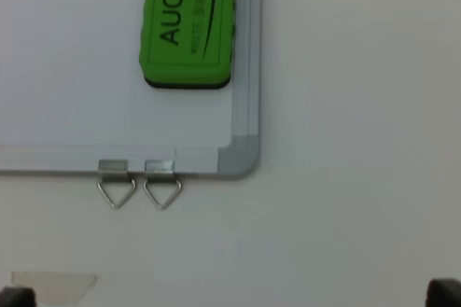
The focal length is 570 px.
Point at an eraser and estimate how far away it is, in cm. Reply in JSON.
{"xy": [188, 13], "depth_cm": 37.2}
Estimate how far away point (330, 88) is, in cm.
38.1
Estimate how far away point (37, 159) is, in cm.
36.8
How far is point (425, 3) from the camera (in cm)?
39.6
